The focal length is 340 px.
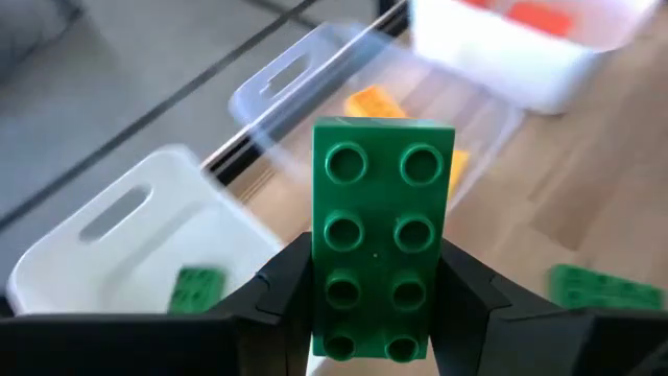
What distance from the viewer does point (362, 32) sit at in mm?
342

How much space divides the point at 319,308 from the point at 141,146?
159.1 cm

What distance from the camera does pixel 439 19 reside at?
33.7cm

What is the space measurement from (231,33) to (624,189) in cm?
186.1

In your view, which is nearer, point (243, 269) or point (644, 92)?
point (243, 269)

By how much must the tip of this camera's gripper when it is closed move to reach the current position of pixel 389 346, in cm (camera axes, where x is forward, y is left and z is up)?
(-2.2, -0.4, -2.1)

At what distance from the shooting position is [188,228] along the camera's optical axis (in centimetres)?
31.2

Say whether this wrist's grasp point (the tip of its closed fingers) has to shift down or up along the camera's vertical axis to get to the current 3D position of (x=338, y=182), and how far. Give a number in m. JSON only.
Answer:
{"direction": "up", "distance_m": 0.021}

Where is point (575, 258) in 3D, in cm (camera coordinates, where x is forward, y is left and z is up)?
(26.1, -18.7, -5.3)

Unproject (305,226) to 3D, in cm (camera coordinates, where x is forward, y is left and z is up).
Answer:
(30.4, 2.8, -3.1)

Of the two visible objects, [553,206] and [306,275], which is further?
[553,206]

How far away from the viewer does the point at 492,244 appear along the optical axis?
0.902 ft

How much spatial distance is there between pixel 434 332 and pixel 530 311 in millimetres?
29

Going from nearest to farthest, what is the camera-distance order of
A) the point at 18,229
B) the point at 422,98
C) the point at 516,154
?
the point at 516,154 < the point at 422,98 < the point at 18,229

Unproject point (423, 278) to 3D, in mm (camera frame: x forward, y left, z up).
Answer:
(83, -21, -21)

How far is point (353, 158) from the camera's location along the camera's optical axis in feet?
0.247

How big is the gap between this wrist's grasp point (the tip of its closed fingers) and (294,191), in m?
0.220

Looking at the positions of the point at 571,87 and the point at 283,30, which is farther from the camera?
the point at 283,30

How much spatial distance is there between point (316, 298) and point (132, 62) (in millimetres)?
2109

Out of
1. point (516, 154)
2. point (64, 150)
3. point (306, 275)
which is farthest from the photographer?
point (64, 150)

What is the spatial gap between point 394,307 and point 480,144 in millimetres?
282

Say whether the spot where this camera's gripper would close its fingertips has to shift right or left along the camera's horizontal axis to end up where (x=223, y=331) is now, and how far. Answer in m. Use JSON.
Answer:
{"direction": "left", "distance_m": 0.022}

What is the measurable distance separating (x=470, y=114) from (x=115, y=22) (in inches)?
93.52

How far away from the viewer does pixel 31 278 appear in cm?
22.4

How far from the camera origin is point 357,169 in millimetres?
76

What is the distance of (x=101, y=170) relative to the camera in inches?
55.74

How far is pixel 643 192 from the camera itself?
28.2 centimetres
